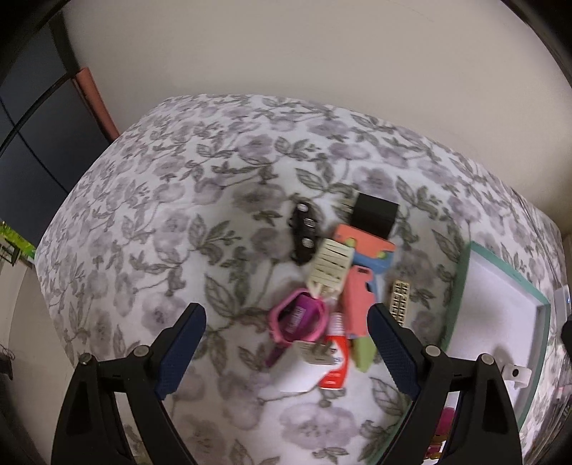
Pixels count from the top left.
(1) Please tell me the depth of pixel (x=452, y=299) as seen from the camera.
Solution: Depth: 19.6 cm.
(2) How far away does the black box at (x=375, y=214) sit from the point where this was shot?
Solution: I'd say 22.2 cm.
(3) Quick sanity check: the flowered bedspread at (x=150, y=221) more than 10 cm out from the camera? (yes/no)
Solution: yes
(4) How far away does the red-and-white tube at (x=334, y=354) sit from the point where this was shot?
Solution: Around 18.0 cm.
